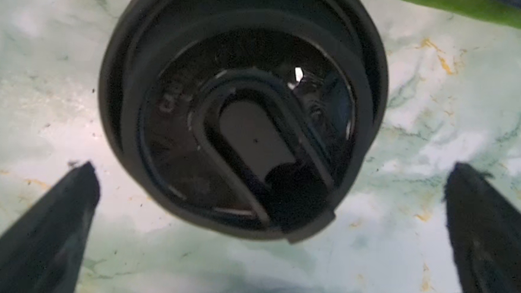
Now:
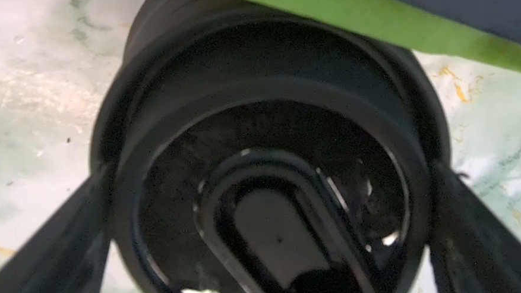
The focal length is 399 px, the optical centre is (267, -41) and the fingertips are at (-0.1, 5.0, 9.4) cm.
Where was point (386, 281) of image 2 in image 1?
[339, 168]
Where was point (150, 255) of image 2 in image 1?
[153, 162]
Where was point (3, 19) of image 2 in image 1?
out of view
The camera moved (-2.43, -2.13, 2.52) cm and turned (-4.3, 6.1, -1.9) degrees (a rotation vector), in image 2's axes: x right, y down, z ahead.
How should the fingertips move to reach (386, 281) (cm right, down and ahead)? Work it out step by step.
Match in image 1: (339, 168)
Lens distortion: small
Without the rotation = (339, 168) rotated by (4.3, -6.1, 1.9) degrees = (288, 130)
Parallax in y = 130 - 281 = -151 px
Pixels from centre = 130 - (-41) = 171 px
Depth = (focal length * move down - pixels from centre * move ahead) / parallax = (399 * (-2.13) - 171 * 2.52) / (-151) = (-849.87 - 430.92) / (-151) = -1280.79 / (-151) = 8.5 cm
Right of the camera: about 2.5 cm
Down from the camera: about 6.4 cm
Offset = (right, down, depth) - fingertips = (2.5, 6.4, 8.5) - (-0.1, 5.0, 9.4) = (2.6, 1.4, -0.9) cm
Would the fingertips close on that exact spot? maybe
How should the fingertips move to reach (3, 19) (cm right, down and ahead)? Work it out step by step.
Match in image 1: out of view, so can't triangulate
Depth by eye: about 12.1 cm
Right of the camera: about -8.1 cm
Down from the camera: about 1.7 cm
Offset = (right, down, depth) - fingertips = (-8.1, 1.7, 12.1) - (-0.1, 5.0, 9.4) = (-8.0, -3.3, 2.7) cm
Would the fingertips close on that exact spot? no
